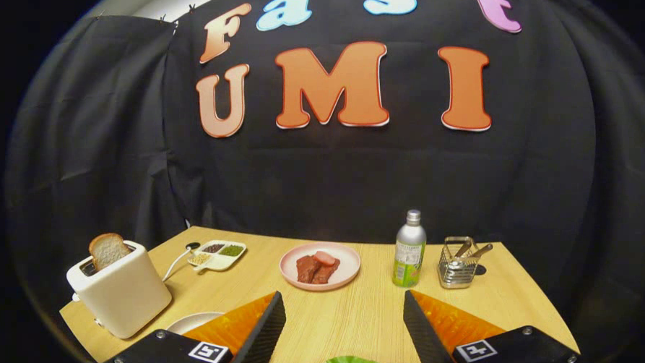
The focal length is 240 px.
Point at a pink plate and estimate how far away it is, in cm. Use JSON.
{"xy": [347, 265], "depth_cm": 57.6}
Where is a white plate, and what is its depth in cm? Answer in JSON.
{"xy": [190, 322], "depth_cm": 31.4}
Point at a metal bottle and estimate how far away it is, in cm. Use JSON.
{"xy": [409, 250], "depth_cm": 44.8}
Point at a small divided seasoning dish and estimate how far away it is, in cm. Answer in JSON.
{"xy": [217, 254], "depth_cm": 61.3}
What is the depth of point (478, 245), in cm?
66.2
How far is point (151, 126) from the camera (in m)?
0.85
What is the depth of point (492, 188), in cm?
65.6
